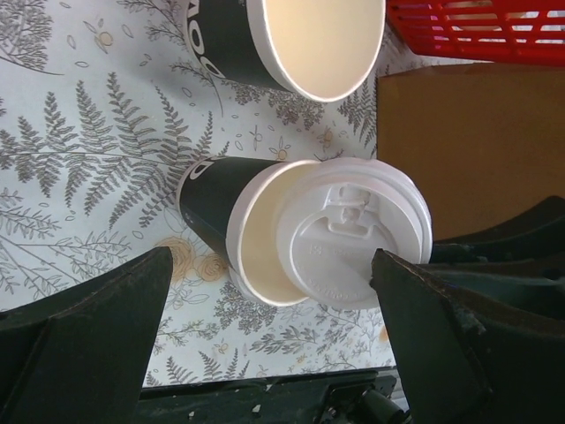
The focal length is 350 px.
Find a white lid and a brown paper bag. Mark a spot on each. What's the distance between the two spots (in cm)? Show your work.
White lid: at (356, 207), depth ≈ 17.3 cm
Brown paper bag: at (475, 132), depth ≈ 31.2 cm
Offset across the image ≈ 15.9 cm
Depth offset = 31.2 - 17.3 = 13.9 cm
Straight-line distance = sqrt(offset across the image^2 + depth offset^2) = sqrt(15.9^2 + 13.9^2) = 21.1 cm
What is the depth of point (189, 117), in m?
0.253
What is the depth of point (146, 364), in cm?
12.3
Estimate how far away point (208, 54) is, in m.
0.213
